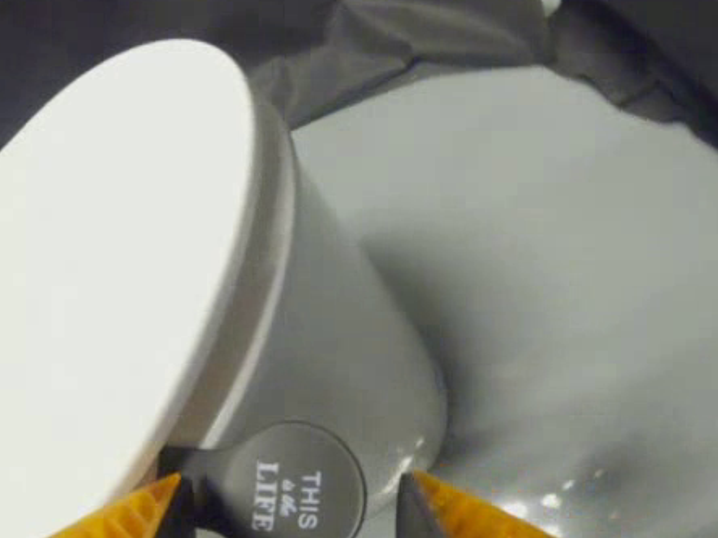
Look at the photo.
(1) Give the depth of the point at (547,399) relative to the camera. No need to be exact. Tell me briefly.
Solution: Depth: 47 centimetres.
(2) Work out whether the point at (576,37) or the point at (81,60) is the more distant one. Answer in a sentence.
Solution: The point at (81,60) is further.
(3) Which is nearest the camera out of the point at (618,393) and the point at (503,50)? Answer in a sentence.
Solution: That's the point at (618,393).
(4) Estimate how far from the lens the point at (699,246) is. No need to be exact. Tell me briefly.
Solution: Estimated at 47 centimetres.
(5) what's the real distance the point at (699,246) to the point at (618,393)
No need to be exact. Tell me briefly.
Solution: About 20 centimetres, straight-line.
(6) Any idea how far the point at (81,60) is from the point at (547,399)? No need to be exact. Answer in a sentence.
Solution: They're about 92 centimetres apart.
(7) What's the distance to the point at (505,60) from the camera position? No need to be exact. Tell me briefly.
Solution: 74 centimetres or so.
